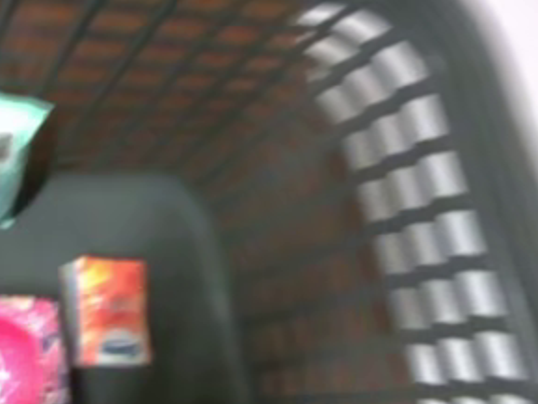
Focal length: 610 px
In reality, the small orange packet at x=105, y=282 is 2.1 inches wide.
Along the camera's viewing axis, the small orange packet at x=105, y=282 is 16.3 inches out.
